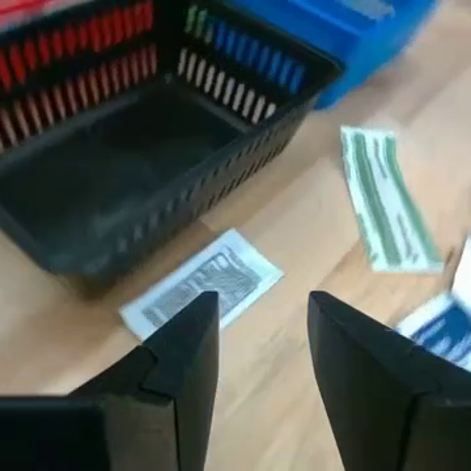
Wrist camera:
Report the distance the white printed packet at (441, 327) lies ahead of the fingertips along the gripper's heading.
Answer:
5.7 cm in the pointing direction.
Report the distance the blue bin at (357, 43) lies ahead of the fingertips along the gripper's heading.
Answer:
12.8 cm in the pointing direction.
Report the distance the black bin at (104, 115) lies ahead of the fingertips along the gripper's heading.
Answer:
13.3 cm in the pointing direction.
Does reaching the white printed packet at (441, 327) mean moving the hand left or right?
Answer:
That's right.
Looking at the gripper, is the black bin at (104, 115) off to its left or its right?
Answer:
Left, judging by the image.
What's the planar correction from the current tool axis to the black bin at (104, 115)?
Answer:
Move 7.5 cm left and 4.1 cm up.
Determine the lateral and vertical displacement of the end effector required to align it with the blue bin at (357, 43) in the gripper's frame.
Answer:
It's 5.2 cm right and 7.5 cm up.
